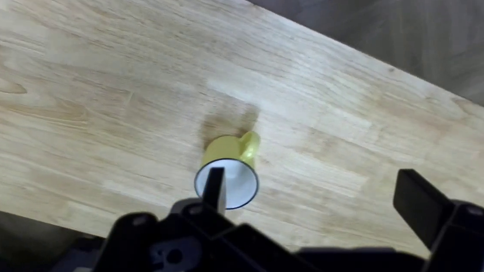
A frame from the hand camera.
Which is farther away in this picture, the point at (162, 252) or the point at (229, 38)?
the point at (229, 38)
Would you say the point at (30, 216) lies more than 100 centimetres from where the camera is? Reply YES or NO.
NO
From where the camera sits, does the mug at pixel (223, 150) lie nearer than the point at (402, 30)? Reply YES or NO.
YES
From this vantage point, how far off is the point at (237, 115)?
approximately 52.1 centimetres
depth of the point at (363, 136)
approximately 53.8 centimetres
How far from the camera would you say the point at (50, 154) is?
approximately 55.6 centimetres
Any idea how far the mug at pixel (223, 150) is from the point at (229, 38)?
approximately 16.5 centimetres
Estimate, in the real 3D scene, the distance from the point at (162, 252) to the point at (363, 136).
approximately 49.0 centimetres
